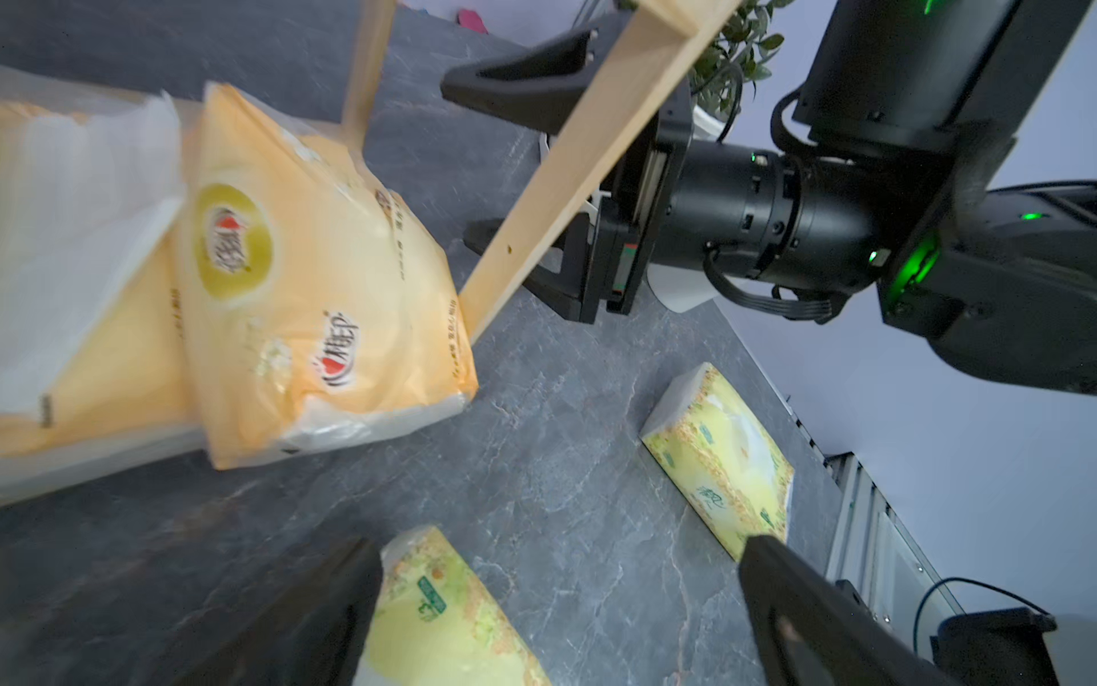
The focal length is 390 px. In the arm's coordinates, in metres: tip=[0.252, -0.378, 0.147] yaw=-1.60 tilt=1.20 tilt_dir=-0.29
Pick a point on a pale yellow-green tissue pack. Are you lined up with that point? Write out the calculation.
Pale yellow-green tissue pack: pixel (714, 449)
Spot straight below the gripper: (433, 593)
Error right in the picture ≈ 0.196 m
Error up in the picture ≈ 0.097 m
Picture right, in the arm's axes = (cos(yaw), sin(yaw)) = (cos(-1.60), sin(-1.60)) = (-0.029, -1.000)
Picture up, in the arm's axes = (-sin(yaw), cos(yaw)) = (1.000, -0.029)
Move = error right * picture right + error up * picture up = 0.196 * (-0.029, -1.000) + 0.097 * (1.000, -0.029) = (0.091, -0.199) m
Target = tip + move = (0.252, -0.378) + (0.091, -0.199) = (0.343, -0.577) m
Length of the move = sqrt(0.091^2 + (-0.199)^2) = 0.219 m
Lined up (within 0.02 m)? 0.219 >= 0.02, so no
